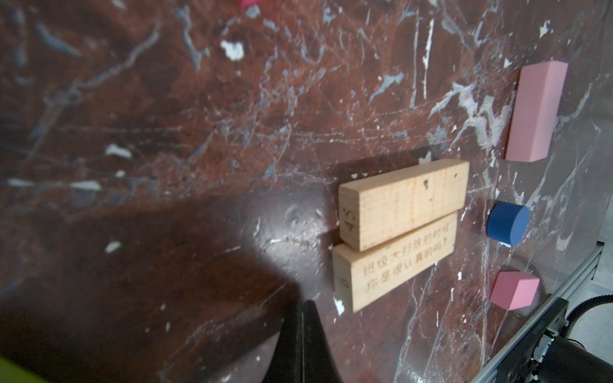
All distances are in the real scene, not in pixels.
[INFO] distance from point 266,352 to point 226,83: 10.3 cm
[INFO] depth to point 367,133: 9.7 cm
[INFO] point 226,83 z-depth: 6.7 cm
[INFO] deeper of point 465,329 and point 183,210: point 465,329
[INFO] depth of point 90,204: 5.8 cm
